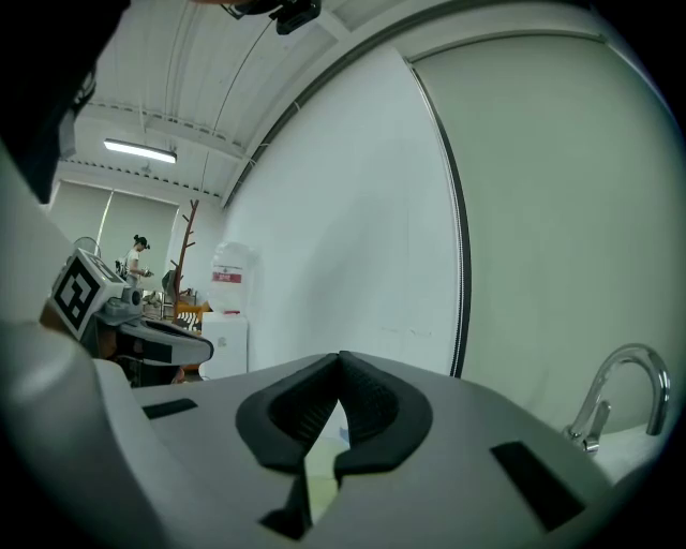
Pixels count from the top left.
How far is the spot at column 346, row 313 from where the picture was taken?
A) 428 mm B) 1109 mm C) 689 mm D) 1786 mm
A
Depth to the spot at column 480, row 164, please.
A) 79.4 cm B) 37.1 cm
B
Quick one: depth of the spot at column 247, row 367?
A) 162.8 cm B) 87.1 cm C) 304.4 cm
B
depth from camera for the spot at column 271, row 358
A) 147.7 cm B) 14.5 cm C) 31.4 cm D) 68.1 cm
D
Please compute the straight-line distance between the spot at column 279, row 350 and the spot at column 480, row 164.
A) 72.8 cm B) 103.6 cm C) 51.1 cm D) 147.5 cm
B
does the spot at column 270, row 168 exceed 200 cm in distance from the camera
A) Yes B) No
B
